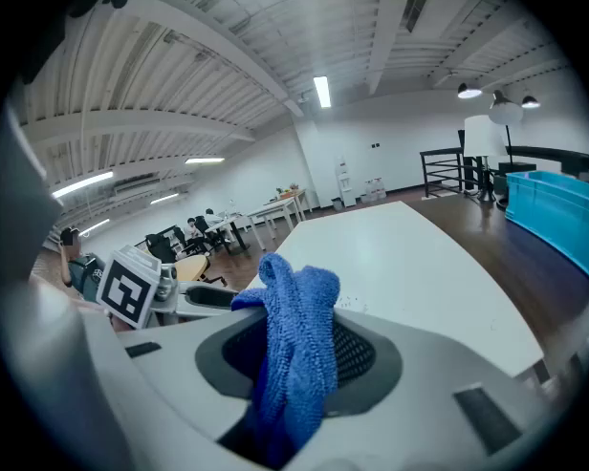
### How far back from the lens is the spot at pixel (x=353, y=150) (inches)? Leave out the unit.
126.3

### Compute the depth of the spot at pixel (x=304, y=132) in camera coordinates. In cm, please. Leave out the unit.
330.4

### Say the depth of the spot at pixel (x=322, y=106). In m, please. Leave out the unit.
2.327

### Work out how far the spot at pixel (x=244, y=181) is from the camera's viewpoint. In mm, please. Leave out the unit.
4464

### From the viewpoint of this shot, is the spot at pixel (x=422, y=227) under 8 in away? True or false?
False

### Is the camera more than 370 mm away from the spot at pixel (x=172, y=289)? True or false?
False

